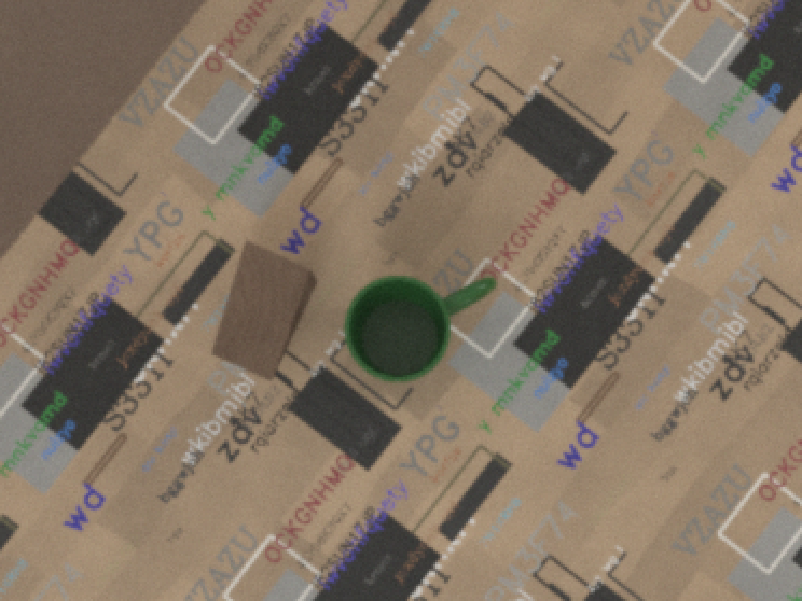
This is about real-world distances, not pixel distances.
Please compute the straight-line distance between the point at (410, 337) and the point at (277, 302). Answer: 4.0in
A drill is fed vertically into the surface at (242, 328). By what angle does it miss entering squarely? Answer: 36 degrees
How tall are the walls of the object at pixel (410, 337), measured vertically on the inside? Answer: 2.6in
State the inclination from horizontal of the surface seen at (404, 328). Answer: 0 degrees
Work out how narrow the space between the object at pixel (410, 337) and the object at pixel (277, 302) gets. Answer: 1.5in
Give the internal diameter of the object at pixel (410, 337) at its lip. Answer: 2.6in
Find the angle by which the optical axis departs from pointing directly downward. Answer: 7 degrees
